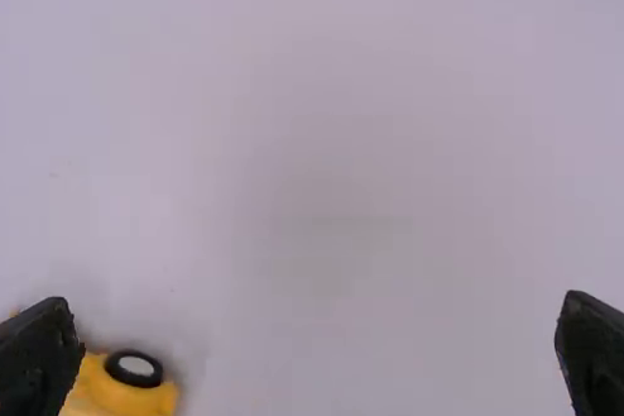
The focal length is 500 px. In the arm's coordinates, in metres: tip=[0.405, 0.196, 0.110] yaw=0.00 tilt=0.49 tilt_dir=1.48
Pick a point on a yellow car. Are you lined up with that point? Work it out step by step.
Yellow car: at (119, 400)
Spot straight below the gripper: (303, 223)
Gap right in the picture ~ -0.079 m
Gap up in the picture ~ -0.069 m
Picture right, in the arm's axes = (cos(yaw), sin(yaw)) = (cos(0.00), sin(0.00)) = (1.000, 0.000)
Picture up, in the arm's axes = (-sin(yaw), cos(yaw)) = (0.000, 1.000)
Move = gap right * picture right + gap up * picture up = -0.079 * (1.000, 0.000) + (-0.069) * (0.000, 1.000) = (-0.079, -0.069) m
Target = tip + move = (0.405, 0.196) + (-0.079, -0.069) = (0.326, 0.127) m
Distance to move = sqrt((-0.079)**2 + (-0.069)**2) = 0.105 m
Lined up (within 0.02 m)? 0.105 >= 0.02, so no
